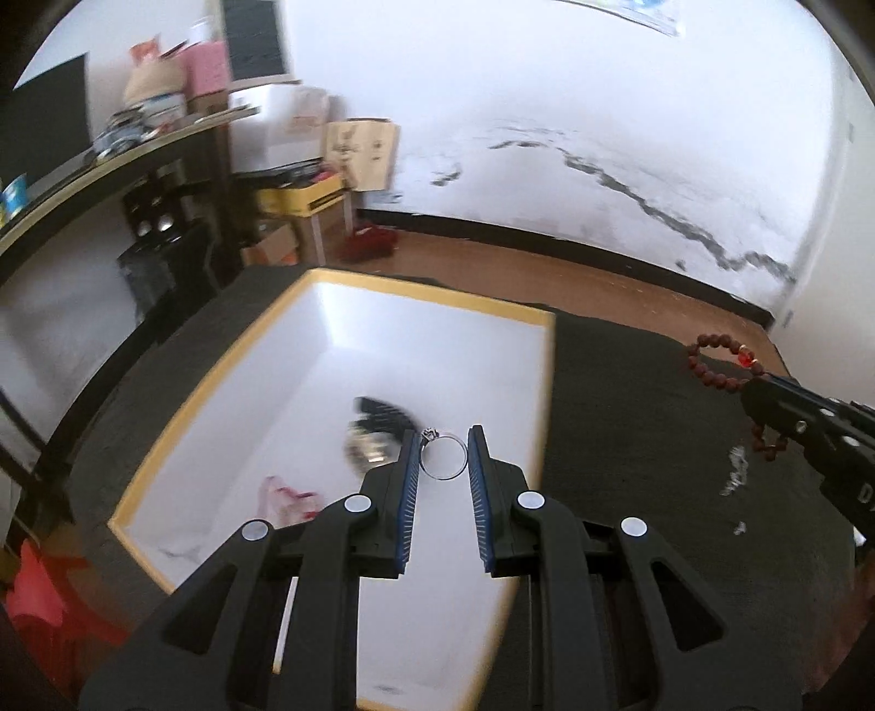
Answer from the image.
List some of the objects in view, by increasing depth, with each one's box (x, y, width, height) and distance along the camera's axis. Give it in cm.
1. white box: [109, 269, 444, 442], 31.7 cm
2. white box: [229, 83, 100, 90], 98.8 cm
3. yellow box: [256, 175, 87, 42], 109.3 cm

